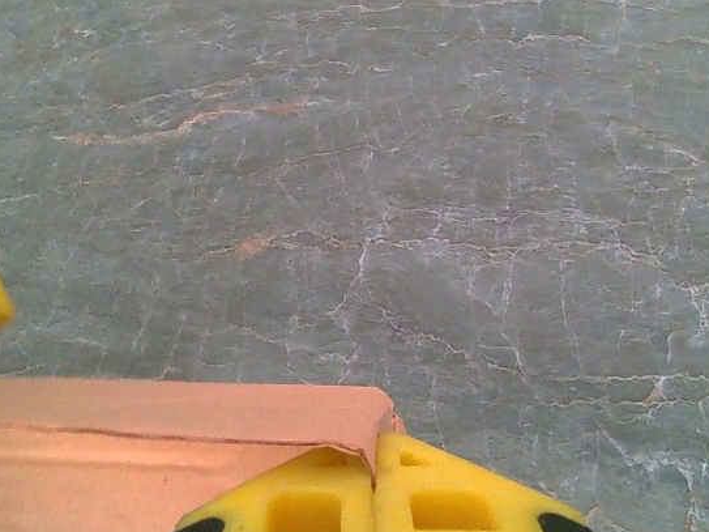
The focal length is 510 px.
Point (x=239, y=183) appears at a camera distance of 293 millimetres.
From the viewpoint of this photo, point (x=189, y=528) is 63 millimetres away.
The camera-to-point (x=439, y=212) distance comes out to 254 millimetres.
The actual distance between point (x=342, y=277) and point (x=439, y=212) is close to 58 millimetres.
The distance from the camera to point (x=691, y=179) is 234 millimetres.
